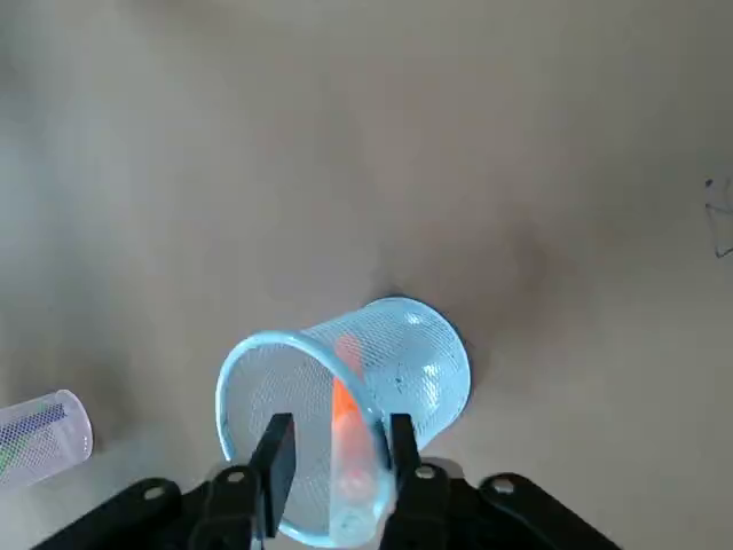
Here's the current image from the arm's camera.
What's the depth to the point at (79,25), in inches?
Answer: ~14.8 in.
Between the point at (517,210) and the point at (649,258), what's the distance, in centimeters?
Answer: ~6.0 cm.
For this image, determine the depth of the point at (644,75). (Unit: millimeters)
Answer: ~182 mm.
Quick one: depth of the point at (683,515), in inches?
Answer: ~7.7 in.
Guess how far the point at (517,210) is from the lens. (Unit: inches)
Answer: ~8.5 in.
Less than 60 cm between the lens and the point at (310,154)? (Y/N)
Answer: Y.
